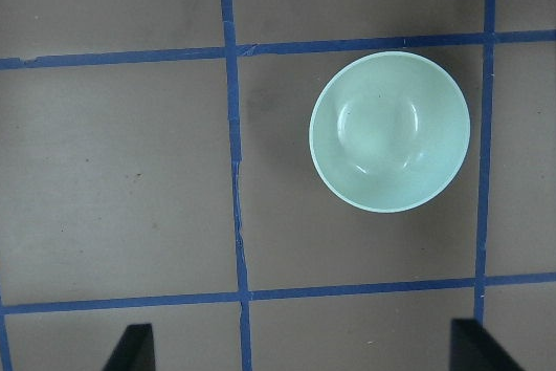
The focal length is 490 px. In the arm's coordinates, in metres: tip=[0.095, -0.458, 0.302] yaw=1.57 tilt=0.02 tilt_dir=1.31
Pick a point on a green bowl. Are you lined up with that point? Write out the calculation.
Green bowl: pixel (390, 124)
Spot straight below the gripper: (268, 178)
Gap right in the image ≈ 0.114 m
Gap up in the image ≈ 0.050 m
Image right, in the arm's axes = (cos(yaw), sin(yaw)) = (cos(1.57), sin(1.57)) = (0.001, 1.000)
Image up, in the arm's axes = (-sin(yaw), cos(yaw)) = (-1.000, 0.001)
Move = gap right × image right + gap up × image up = 0.114 × (0.001, 1.000) + 0.050 × (-1.000, 0.001) = (-0.050, 0.114) m
New position = tip + move = (0.095, -0.458) + (-0.050, 0.114) = (0.045, -0.344) m
Distance to move = √((-0.050)² + 0.114²) = 0.124 m
Lined up (within 0.02 m)? 0.124 ≥ 0.02, so no
